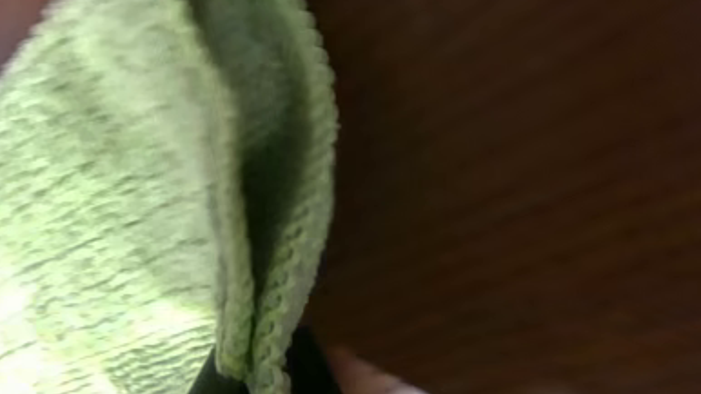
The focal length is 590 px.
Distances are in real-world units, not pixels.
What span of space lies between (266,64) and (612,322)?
6.4 cm

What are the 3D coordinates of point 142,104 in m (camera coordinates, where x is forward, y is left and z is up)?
(0.106, 0.039, 0.017)

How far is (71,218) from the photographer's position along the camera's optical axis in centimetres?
12.0

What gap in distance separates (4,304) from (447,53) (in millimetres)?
118

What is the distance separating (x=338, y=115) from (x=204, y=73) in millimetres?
24

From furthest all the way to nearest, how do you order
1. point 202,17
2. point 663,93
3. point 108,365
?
point 108,365, point 202,17, point 663,93

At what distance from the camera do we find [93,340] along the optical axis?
0.124 metres

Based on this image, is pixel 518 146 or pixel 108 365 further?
pixel 108 365

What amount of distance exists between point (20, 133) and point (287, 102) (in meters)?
0.066

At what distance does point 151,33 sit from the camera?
0.101 meters

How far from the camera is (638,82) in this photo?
79 mm

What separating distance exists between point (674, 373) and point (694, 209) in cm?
2.2

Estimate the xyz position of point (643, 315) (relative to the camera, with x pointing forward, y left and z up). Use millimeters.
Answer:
(85, -38, -15)

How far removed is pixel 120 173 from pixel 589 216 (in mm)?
83

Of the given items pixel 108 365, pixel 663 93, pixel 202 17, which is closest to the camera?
pixel 663 93

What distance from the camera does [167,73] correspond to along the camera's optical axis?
102mm

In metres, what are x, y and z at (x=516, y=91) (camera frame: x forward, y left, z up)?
(0.085, -0.023, 0.015)

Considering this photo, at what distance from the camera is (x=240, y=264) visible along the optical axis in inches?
3.77

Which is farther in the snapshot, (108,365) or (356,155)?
(108,365)

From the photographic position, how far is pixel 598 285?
0.087 metres

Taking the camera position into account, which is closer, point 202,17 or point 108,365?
point 202,17

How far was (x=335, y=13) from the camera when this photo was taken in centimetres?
9.3

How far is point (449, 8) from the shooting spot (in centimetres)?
8.6
